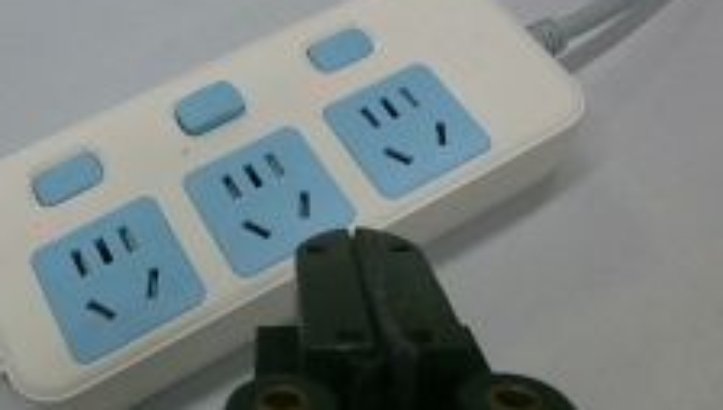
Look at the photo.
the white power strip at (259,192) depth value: 17.9 centimeters
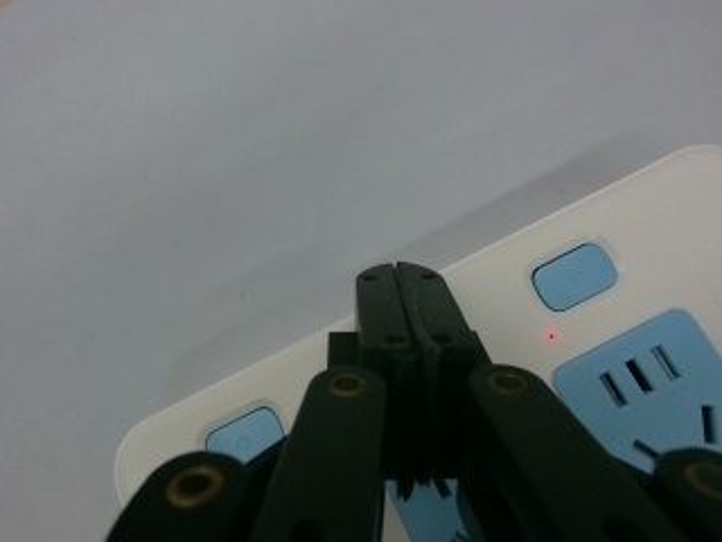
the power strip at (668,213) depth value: 11.4 centimeters
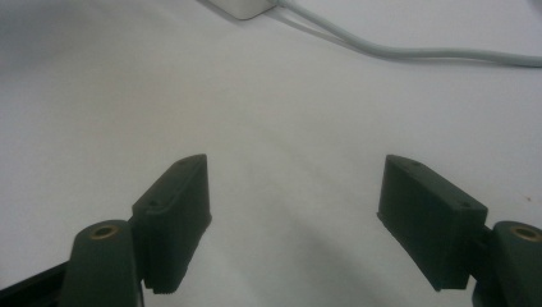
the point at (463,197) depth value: 6.9 centimeters
